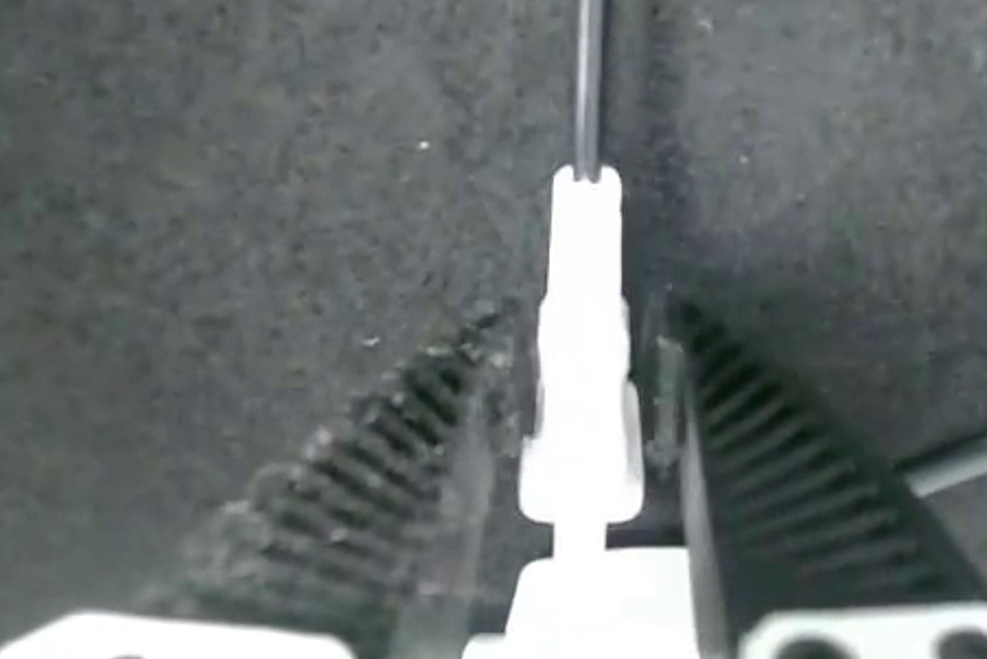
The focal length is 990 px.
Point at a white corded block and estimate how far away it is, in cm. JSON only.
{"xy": [583, 458], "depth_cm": 11.9}
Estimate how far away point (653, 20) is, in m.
0.11
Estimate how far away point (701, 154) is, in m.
0.12
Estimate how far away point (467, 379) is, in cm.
11.1
